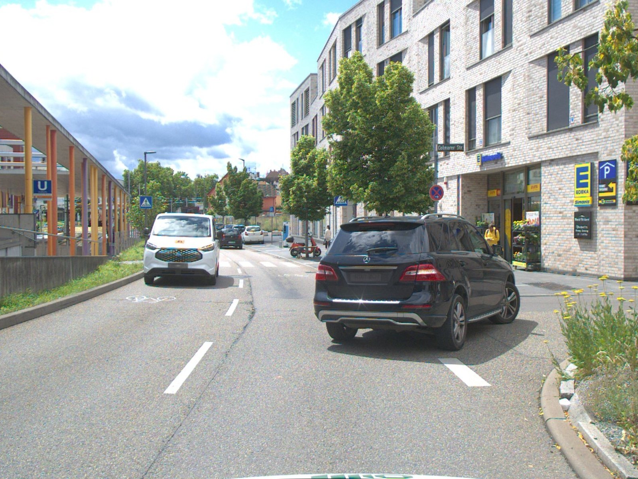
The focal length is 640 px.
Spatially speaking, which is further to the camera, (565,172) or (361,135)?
(565,172)

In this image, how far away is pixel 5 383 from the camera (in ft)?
21.2

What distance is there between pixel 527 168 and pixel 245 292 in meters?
12.7

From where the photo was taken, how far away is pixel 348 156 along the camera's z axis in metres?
20.3

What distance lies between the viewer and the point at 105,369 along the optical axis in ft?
23.5

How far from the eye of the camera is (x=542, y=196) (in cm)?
2188

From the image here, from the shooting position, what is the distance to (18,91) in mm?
23930

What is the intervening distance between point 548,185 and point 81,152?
97.6 feet

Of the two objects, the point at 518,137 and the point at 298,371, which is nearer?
the point at 298,371

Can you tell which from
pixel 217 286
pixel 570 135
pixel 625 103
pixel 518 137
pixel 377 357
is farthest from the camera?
pixel 518 137

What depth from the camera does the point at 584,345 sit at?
6.31 m

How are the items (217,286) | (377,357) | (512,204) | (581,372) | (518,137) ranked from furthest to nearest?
(512,204)
(518,137)
(217,286)
(377,357)
(581,372)

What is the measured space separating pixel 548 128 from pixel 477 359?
15.8 meters

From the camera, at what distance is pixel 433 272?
7.97 metres

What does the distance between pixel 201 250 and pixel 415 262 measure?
10615 mm

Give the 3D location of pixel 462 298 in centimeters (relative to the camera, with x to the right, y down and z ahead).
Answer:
(194, 76, 868)

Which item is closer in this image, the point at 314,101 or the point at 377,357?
the point at 377,357

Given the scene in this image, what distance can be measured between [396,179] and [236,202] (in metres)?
42.5

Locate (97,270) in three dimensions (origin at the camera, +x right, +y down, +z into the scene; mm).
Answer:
(-7357, 991, 21552)

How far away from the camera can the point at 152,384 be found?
6565 mm

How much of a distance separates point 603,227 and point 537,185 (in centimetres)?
454

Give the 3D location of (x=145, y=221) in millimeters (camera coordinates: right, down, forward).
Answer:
(-11070, -1094, 41192)

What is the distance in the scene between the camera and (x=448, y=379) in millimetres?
6897
